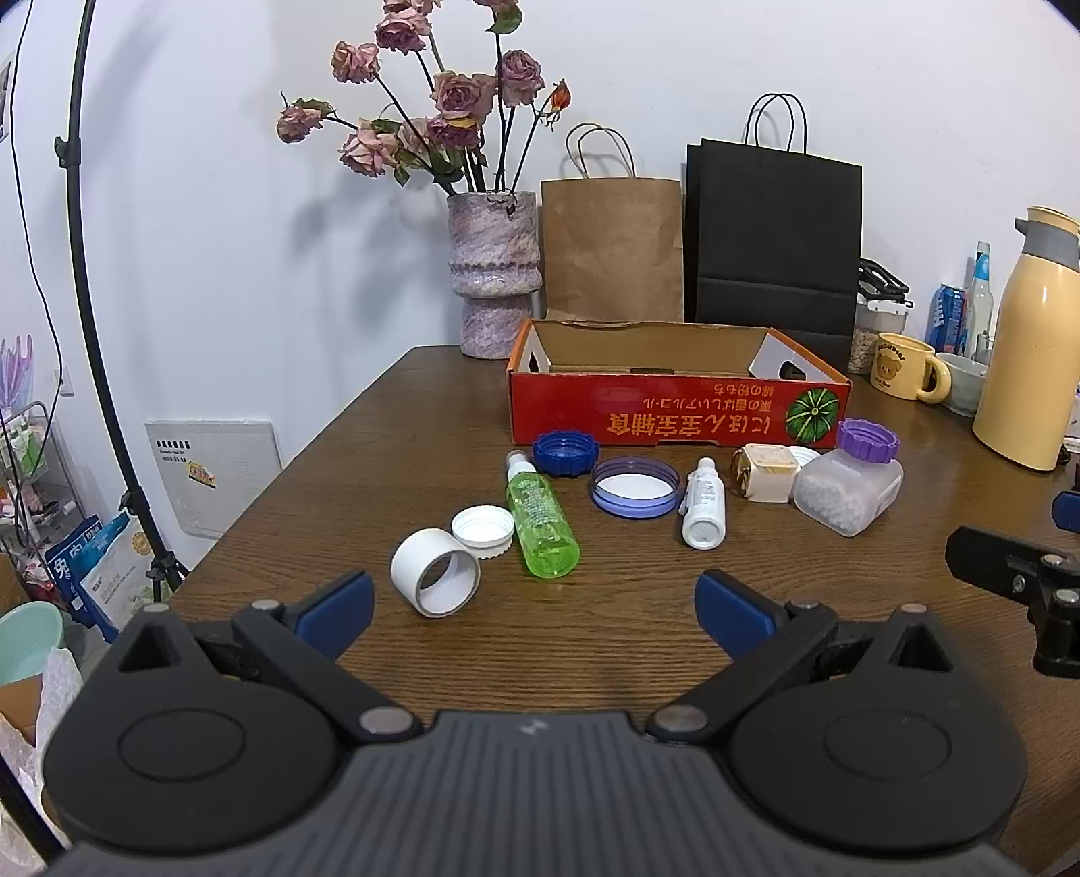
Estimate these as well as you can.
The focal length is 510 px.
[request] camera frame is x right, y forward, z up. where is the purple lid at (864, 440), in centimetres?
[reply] (24.7, 32.2, 0.8)
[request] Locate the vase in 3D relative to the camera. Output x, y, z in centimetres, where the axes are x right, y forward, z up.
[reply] (-5.7, 62.2, 29.6)
